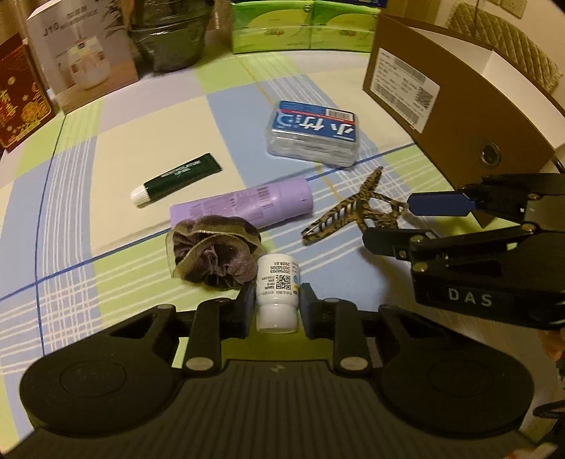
The range from the camera to the spot at (x=418, y=81) is 21.9 cm.
The depth of the spot at (x=268, y=222) is 19.0 cm.
A string stretched from the spot at (x=358, y=102) to the spot at (x=297, y=215) would measure 19.4 cm.
The straight-line distance between the spot at (x=179, y=13) and the spot at (x=348, y=307) is 36.9 cm.
